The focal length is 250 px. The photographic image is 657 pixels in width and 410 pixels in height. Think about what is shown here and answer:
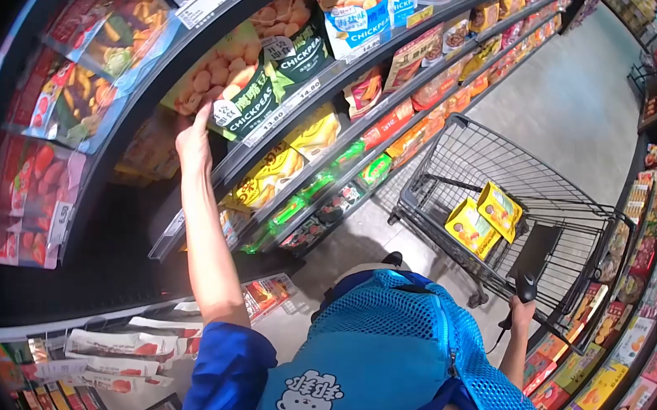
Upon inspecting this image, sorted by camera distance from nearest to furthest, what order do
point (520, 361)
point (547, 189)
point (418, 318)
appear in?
point (418, 318), point (520, 361), point (547, 189)

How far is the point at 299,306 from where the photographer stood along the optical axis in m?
1.45

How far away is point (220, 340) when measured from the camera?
0.816 ft

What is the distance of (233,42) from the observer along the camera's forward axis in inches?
11.43

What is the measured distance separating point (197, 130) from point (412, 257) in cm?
127.9

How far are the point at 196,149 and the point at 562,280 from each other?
3.446ft

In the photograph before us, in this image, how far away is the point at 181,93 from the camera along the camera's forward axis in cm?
30.2

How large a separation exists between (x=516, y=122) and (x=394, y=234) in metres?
1.15

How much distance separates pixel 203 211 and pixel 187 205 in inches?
1.15

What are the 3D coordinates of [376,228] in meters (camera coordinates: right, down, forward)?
(0.272, 0.134, 1.402)

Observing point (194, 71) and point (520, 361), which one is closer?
point (194, 71)

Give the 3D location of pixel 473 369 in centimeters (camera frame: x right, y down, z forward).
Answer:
(16.1, 18.7, 20.5)

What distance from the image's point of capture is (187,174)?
345 millimetres

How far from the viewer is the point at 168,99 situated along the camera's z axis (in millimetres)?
294

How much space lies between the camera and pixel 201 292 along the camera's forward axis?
0.34m

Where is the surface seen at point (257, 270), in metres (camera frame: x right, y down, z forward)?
(-0.359, 0.322, 1.198)

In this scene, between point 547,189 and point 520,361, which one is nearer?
point 520,361

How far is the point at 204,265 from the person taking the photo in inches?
13.63

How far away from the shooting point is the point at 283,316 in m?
1.37

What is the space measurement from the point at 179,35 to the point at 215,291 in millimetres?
353

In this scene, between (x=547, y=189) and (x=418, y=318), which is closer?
(x=418, y=318)

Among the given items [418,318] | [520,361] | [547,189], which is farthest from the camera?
[547,189]

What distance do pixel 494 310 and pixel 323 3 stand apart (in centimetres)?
161.9
